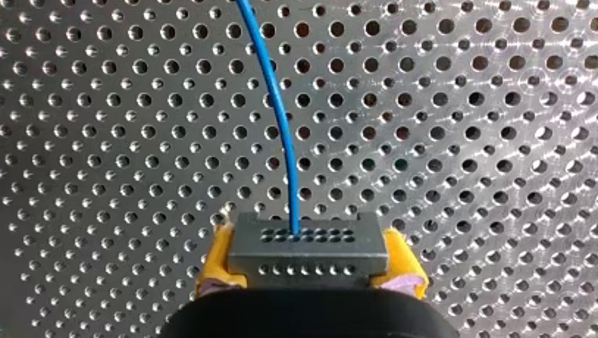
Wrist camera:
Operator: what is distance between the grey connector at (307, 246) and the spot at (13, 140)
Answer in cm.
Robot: ~26.6 centimetres
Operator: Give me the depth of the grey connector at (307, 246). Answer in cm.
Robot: ~12.2 centimetres
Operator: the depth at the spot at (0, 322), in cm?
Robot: ~34.7 centimetres
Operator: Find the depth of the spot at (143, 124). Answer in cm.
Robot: ~28.5 centimetres
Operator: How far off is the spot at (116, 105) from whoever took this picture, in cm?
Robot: ~28.6 centimetres
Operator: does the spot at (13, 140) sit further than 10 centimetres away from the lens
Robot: yes
